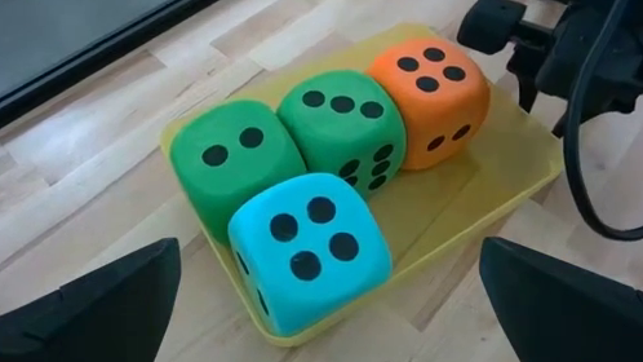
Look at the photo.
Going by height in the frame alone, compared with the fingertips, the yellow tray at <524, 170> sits higher.
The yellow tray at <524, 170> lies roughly 32.3 centimeters from the fingertips.
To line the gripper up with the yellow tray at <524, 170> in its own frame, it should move 19.1 centimeters to the right and 6.2 centimeters down.
